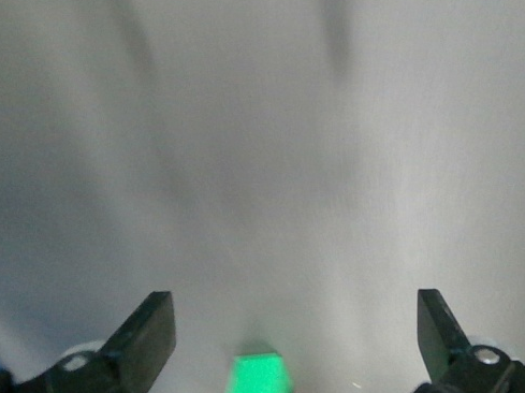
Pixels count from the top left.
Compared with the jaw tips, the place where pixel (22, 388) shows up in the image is lower.
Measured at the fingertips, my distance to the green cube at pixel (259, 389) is 0.176m.
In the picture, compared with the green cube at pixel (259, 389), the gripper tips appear higher.
